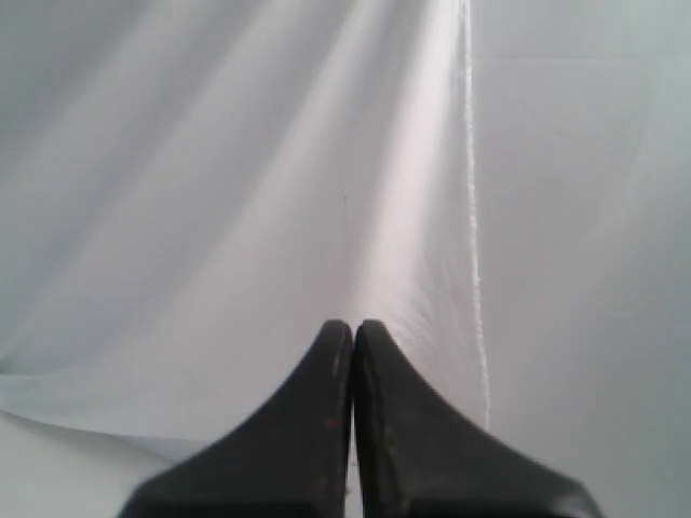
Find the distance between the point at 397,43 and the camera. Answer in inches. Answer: The depth is 22.7 inches.
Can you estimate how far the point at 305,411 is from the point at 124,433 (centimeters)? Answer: Just about 83.7 centimeters.
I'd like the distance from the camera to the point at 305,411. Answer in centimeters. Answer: The point at 305,411 sits about 7.7 centimeters away.
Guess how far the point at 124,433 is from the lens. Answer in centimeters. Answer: It's roughly 80.2 centimeters from the lens.
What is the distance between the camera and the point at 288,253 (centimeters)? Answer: 66.2 centimeters from the camera.
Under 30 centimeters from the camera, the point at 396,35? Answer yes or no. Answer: No
